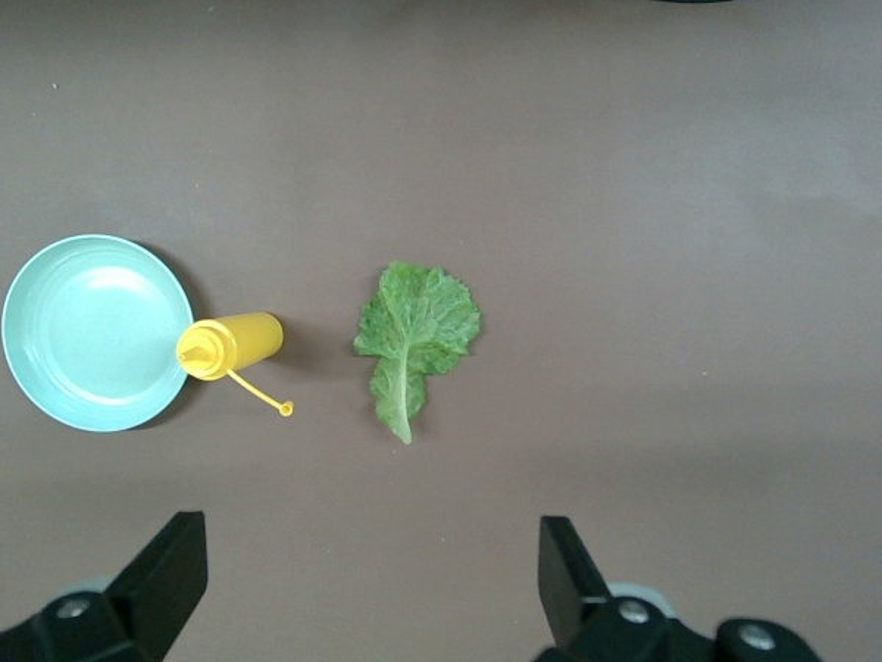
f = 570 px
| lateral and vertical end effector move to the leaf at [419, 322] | Right 0.019 meters and up 0.013 meters |
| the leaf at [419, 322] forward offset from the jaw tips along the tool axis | 0.394 meters |
